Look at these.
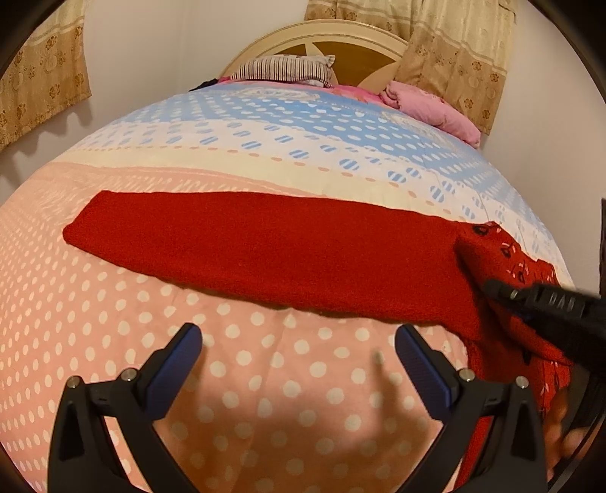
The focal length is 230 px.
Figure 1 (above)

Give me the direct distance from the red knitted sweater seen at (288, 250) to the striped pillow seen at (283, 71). 1324 mm.
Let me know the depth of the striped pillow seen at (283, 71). 987 mm.
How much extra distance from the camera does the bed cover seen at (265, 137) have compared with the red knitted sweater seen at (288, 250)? 156 mm.
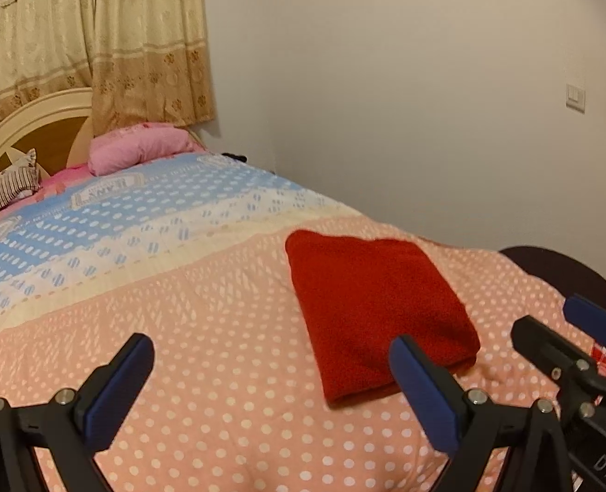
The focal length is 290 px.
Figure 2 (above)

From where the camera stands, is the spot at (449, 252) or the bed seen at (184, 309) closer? The bed seen at (184, 309).
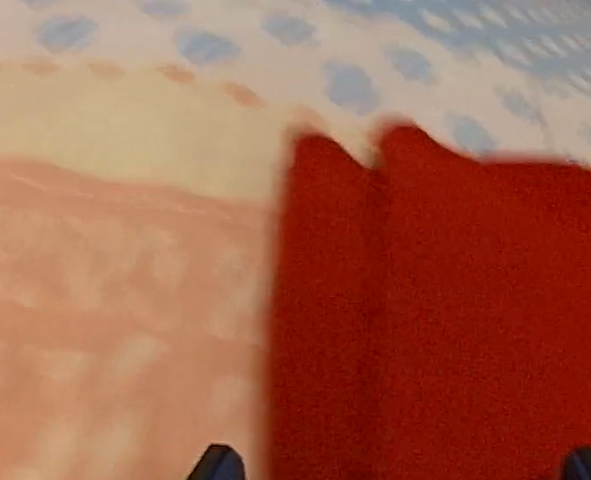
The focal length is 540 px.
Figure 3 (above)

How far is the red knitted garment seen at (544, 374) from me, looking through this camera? 150 mm.
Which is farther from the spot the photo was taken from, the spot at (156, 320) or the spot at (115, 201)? The spot at (115, 201).
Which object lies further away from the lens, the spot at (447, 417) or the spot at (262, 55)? The spot at (262, 55).
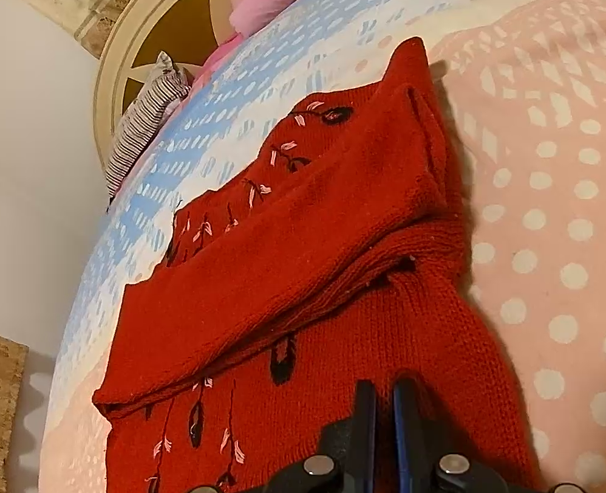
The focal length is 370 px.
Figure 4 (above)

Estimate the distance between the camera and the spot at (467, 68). 198 mm.
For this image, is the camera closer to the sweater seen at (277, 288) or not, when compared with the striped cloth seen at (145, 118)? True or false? True.
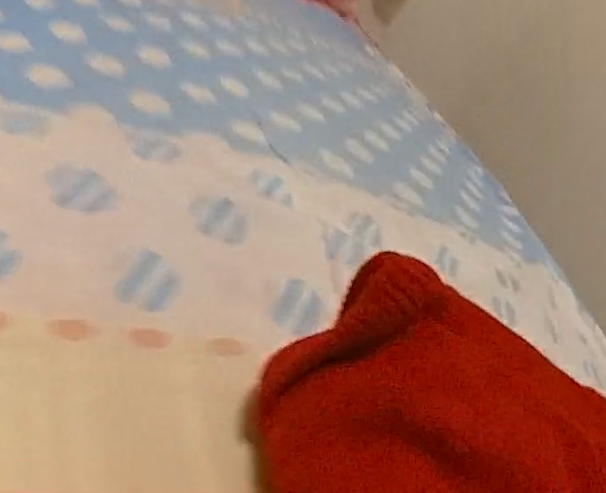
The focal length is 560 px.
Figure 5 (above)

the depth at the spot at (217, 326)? 228 mm.
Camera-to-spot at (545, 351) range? 392 mm.
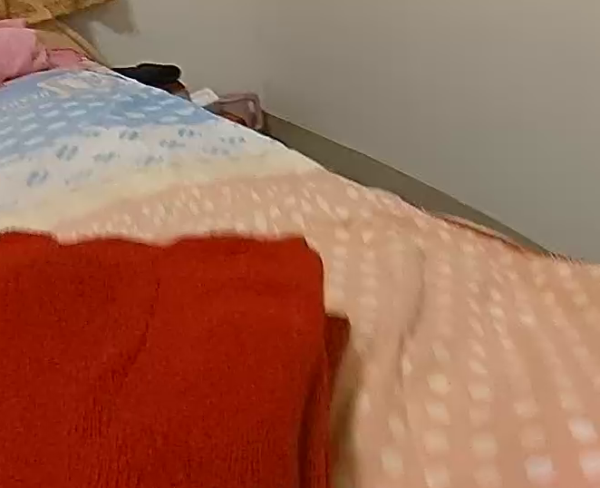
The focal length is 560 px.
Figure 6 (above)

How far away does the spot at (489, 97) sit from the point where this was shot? 1240 mm.
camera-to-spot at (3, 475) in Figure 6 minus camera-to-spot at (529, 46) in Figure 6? -961 mm.
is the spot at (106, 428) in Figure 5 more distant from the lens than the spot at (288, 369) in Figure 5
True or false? False.
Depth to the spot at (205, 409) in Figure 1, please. 95 mm.
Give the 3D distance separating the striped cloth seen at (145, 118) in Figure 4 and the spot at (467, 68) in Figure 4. 1527 mm.
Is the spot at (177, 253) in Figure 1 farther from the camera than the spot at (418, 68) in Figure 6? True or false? False.
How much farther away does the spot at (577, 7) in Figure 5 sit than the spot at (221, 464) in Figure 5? 1426 mm.
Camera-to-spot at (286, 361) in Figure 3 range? 142 mm.
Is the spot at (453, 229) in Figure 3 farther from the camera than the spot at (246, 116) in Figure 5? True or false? False.
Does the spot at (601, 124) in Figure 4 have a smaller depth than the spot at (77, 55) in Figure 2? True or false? True.
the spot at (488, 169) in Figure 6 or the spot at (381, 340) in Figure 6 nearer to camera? The spot at (381, 340) in Figure 6.
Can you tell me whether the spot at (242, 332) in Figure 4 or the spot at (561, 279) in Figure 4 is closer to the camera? The spot at (561, 279) in Figure 4.
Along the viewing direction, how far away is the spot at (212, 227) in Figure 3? 175 mm.
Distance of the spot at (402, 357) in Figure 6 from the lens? 263 mm.
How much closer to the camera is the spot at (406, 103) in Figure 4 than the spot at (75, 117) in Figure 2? 973 mm.
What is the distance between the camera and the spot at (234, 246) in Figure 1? 173 mm.
